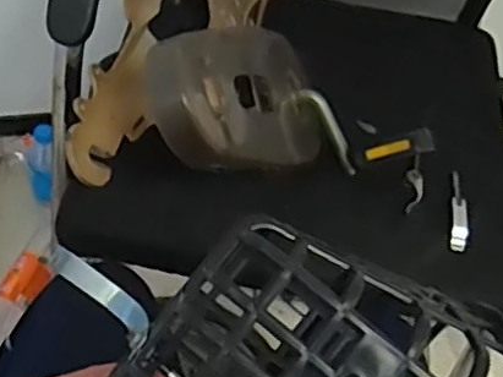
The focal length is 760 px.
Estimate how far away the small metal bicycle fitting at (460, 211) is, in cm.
77.8
